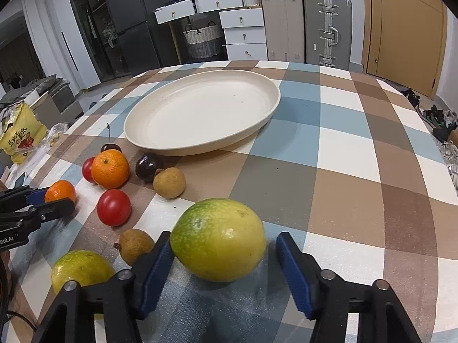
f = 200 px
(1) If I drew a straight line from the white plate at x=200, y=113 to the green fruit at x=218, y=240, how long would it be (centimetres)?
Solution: 25.7 centimetres
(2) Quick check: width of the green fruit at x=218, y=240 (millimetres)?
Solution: 56 millimetres
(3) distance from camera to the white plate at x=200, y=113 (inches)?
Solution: 12.4 inches
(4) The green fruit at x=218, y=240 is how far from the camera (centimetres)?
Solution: 11.2 centimetres
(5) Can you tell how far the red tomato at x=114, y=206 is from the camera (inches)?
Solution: 7.2 inches
